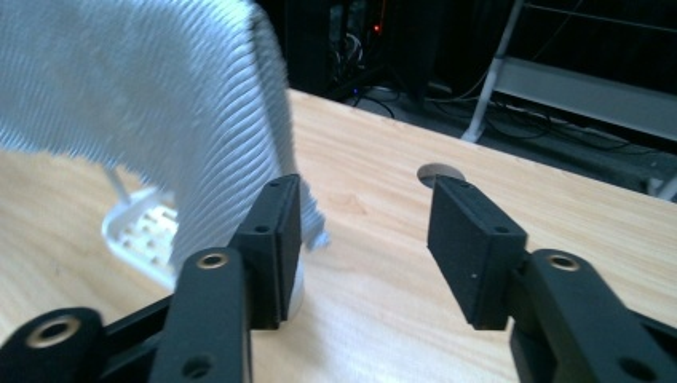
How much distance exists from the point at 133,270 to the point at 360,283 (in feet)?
0.555

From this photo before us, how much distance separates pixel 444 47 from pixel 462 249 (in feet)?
6.539

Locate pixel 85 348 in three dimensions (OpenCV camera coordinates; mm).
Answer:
(-38, 24, 52)

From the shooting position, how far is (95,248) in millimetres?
272

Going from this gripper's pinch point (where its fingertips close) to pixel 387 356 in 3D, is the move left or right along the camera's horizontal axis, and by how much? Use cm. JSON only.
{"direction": "right", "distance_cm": 2.2}

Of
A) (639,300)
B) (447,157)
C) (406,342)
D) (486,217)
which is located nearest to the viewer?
(486,217)

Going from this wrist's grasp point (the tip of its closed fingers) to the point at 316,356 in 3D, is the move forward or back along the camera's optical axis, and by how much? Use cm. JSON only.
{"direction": "forward", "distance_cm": 10.3}

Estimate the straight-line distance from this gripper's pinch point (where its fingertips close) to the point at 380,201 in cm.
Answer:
21.7

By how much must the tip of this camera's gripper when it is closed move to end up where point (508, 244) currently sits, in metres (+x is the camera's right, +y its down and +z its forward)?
(0.027, 0.005, -0.040)

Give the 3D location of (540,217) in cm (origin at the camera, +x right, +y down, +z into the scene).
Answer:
(18.7, 2.5, 31.8)

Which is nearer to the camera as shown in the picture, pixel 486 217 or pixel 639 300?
pixel 486 217

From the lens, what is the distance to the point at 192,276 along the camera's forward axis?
0.212ft

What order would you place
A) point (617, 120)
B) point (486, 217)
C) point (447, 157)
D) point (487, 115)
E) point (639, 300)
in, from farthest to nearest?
point (487, 115), point (617, 120), point (447, 157), point (639, 300), point (486, 217)

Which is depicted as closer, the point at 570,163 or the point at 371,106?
the point at 570,163

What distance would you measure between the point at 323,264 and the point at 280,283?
195 mm

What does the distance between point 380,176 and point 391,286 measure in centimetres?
13.2

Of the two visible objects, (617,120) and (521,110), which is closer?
(617,120)

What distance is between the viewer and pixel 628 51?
143.1cm

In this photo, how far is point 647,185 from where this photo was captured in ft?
4.545

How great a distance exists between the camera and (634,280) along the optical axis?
0.270m

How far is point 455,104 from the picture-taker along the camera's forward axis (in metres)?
1.876

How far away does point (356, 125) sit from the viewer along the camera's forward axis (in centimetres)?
43.3

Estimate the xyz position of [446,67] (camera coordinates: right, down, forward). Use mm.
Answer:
(593, -676, 1894)

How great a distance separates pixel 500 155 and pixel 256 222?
37.9cm

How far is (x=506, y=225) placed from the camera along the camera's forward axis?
0.076 meters

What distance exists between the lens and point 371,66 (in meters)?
1.902
